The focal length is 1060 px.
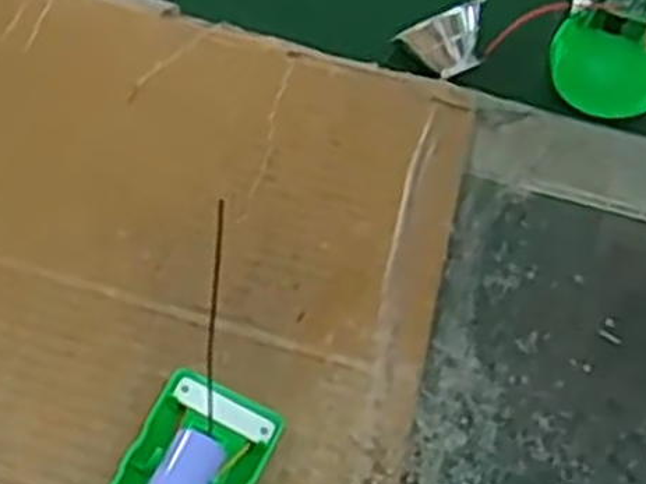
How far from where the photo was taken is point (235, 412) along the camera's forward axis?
1.154ft

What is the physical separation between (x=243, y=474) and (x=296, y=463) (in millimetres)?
27

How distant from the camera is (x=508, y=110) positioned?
0.44 metres

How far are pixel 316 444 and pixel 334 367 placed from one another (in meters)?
0.03

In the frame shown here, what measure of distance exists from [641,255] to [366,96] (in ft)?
0.40

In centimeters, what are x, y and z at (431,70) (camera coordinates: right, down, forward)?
(4.4, -7.0, 44.5)

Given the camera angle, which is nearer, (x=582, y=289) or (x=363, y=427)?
(x=363, y=427)

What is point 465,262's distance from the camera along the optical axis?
41.2cm

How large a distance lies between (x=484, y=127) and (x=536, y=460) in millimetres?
136

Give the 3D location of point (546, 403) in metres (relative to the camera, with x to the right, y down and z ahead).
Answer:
(0.081, 0.059, 0.392)

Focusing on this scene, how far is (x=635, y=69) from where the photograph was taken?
44.8cm

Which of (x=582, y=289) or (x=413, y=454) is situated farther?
(x=582, y=289)

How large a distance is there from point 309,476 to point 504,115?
172 millimetres

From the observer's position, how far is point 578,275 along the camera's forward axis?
0.41 meters

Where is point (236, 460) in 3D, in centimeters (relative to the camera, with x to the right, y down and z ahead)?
(-2.8, 7.1, 34.1)

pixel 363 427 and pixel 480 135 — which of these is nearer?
pixel 363 427

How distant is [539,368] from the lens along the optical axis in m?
0.40

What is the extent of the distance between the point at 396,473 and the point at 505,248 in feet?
0.34

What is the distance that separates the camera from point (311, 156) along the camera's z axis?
414 millimetres

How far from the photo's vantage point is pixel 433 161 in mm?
421

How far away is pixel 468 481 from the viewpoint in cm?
37.5
